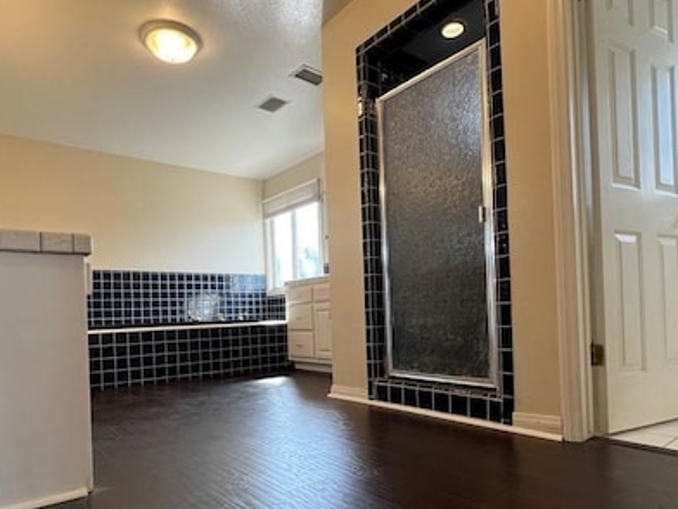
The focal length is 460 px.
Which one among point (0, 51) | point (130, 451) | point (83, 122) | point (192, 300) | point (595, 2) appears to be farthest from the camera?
point (192, 300)

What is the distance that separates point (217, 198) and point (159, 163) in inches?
27.6

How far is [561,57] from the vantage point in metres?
1.84

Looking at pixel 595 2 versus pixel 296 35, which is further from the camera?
pixel 296 35

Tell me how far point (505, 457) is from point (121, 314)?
409cm

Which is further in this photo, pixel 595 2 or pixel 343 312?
pixel 343 312

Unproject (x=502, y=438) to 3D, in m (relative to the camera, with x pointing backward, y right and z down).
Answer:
(-1.71, 0.63, 0.72)

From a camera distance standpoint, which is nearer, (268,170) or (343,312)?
(343,312)

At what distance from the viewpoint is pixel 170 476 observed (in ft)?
4.39

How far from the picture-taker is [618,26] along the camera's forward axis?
2.03 m

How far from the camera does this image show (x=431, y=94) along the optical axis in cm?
244

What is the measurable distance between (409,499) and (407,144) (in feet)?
6.10

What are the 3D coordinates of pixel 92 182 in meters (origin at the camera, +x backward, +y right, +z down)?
(-4.50, -2.41, -0.67)

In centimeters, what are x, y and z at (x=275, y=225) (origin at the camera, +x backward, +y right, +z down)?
(-550, -76, -30)

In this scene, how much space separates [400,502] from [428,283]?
136cm

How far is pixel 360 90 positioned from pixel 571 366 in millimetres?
1862

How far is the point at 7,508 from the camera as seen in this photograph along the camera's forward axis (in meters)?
1.07

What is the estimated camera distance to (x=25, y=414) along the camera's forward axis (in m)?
1.13

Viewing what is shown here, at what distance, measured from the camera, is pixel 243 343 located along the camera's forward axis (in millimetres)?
4318

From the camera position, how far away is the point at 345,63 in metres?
2.88

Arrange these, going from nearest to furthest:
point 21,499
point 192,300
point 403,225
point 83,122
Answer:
point 21,499 < point 403,225 < point 83,122 < point 192,300

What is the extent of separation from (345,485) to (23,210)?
13.8ft

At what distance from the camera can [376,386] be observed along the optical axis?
247 cm
